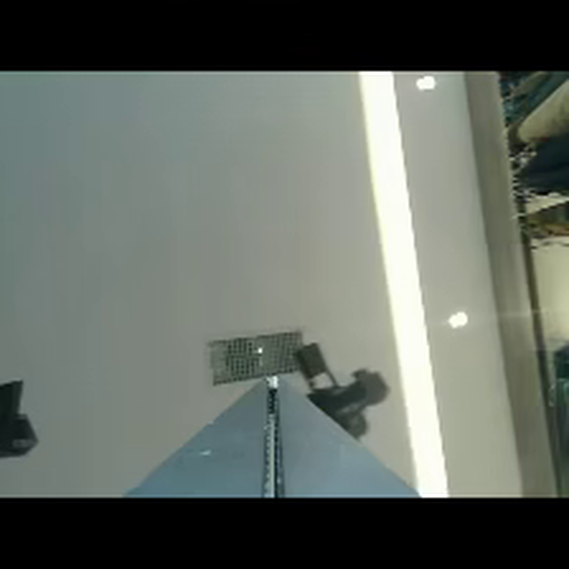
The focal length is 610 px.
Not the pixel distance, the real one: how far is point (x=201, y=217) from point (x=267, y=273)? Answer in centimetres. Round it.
6 cm

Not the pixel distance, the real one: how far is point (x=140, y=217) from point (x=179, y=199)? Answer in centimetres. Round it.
3 cm

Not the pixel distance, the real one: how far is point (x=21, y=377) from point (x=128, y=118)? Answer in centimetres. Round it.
18 cm

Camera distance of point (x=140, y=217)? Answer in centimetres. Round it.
40 cm

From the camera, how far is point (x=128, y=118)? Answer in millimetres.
408 mm

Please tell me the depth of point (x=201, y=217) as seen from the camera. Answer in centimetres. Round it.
43 cm

